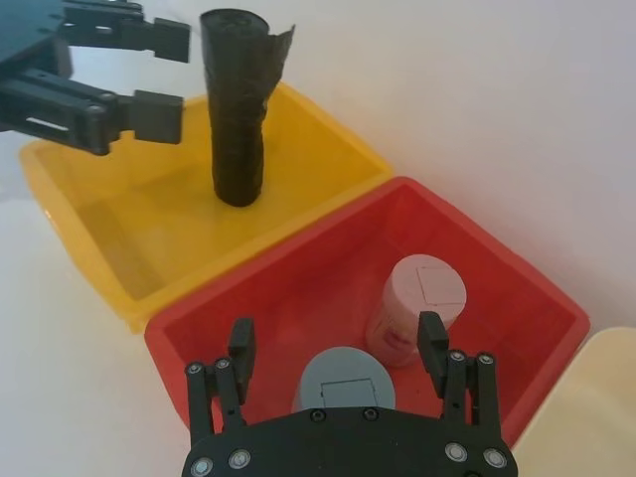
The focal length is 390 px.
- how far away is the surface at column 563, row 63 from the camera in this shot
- 26.9 centimeters, roughly.
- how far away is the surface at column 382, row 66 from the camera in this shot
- 37.7 centimeters, roughly.
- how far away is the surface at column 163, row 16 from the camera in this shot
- 60.9 centimeters, roughly.
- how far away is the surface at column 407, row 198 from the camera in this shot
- 33.4 centimeters, roughly.
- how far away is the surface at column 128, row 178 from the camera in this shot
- 35.8 centimeters, roughly.
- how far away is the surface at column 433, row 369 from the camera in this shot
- 15.0 centimeters, roughly.
